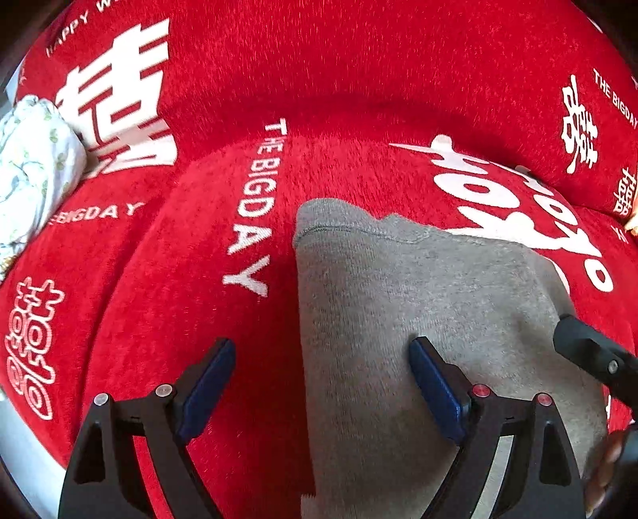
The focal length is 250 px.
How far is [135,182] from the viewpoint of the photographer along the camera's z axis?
27.4 cm

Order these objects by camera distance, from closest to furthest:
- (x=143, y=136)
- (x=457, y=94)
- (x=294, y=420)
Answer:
1. (x=294, y=420)
2. (x=457, y=94)
3. (x=143, y=136)

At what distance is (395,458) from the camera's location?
73 millimetres

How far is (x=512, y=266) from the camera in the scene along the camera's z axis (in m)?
0.128

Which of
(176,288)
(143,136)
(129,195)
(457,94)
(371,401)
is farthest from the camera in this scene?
(143,136)

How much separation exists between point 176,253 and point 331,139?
0.246 metres

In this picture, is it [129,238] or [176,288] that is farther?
[129,238]

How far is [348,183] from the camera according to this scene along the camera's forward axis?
0.766ft

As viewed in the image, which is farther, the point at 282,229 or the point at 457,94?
the point at 457,94

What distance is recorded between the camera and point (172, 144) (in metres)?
0.317

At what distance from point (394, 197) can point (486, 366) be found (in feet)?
0.565

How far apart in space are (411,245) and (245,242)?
4.79 inches

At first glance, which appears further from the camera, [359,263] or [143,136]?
[143,136]

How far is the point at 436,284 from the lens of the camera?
0.421 feet

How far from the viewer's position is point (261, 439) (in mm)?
108

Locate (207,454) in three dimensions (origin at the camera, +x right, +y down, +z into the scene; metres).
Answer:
(-0.066, 0.105, 0.101)

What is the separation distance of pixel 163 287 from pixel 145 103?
33.0 centimetres

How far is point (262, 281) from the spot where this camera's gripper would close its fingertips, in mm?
59

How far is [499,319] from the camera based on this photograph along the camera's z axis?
0.113 metres

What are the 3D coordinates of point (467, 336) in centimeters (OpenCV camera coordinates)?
(7.6, 3.3, 10.9)

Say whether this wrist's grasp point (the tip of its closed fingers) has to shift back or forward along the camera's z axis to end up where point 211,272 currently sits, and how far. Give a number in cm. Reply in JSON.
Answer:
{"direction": "forward", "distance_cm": 3.9}

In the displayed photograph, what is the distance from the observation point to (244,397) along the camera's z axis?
0.121m

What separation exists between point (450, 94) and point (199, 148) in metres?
0.376

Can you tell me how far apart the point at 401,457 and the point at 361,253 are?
10.1cm

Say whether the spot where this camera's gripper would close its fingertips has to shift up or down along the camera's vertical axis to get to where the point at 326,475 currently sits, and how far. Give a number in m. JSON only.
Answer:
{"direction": "down", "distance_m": 0.046}

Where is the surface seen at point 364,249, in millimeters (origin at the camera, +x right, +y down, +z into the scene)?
(23, -13, 132)

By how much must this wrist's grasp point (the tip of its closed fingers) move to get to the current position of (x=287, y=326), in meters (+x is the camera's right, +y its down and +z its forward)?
(-0.020, -0.002, 0.014)
